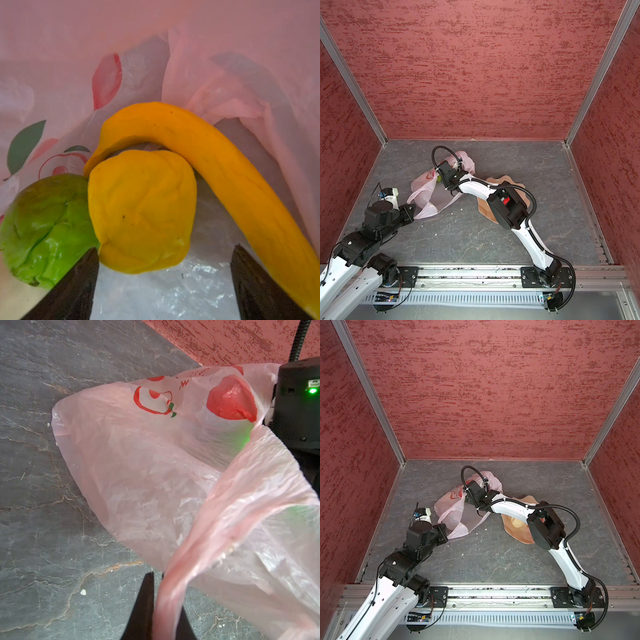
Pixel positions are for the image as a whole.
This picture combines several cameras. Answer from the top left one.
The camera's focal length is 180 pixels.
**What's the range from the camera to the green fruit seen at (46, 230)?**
The camera is 11 centimeters from the green fruit seen at (46, 230).

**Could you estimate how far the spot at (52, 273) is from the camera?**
I'd estimate 11 centimeters.

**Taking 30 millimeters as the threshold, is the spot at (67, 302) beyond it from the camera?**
Yes

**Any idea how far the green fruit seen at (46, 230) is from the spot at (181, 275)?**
~10 centimeters

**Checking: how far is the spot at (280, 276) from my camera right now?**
9 centimeters from the camera.

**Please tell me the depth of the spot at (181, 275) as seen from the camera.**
The depth is 13 centimeters.

